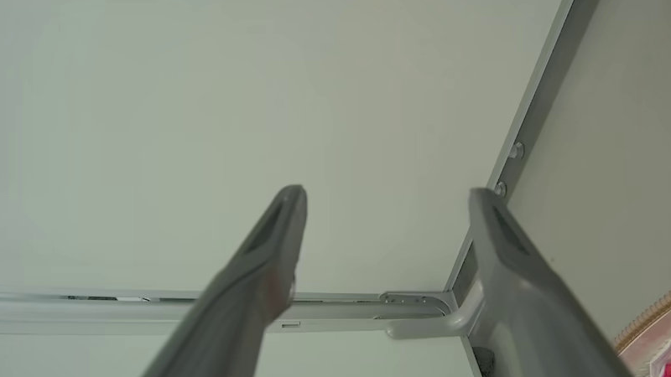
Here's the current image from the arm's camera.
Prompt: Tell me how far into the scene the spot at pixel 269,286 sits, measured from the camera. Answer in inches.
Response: 3.5 in

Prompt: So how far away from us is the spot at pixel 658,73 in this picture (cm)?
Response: 50.6 cm

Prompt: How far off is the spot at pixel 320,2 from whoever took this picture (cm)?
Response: 58.4 cm

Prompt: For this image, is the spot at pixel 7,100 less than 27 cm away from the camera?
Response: No

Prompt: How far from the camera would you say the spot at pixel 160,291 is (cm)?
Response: 90.0 cm

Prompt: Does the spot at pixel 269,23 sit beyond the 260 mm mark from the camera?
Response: Yes

